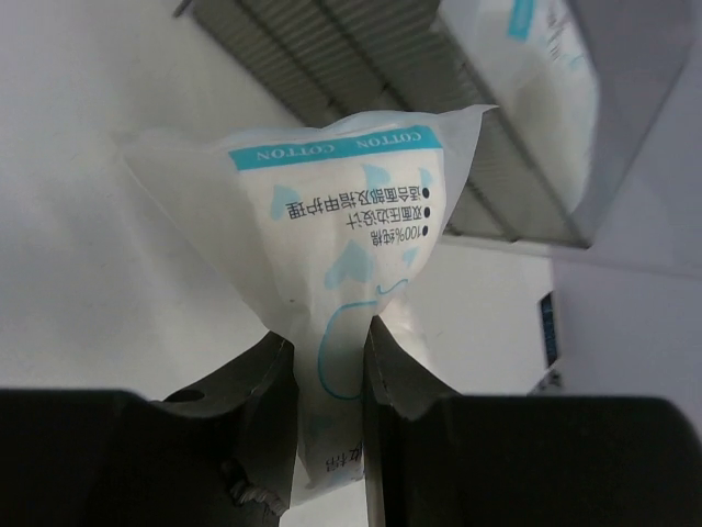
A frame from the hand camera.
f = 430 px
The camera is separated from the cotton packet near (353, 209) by 112 mm.
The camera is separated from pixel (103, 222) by 247 mm.
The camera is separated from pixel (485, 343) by 487 mm.
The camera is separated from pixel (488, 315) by 484 mm.
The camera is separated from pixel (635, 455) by 31 mm.
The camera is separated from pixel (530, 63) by 204 mm.
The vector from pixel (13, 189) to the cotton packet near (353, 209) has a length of 209 mm.
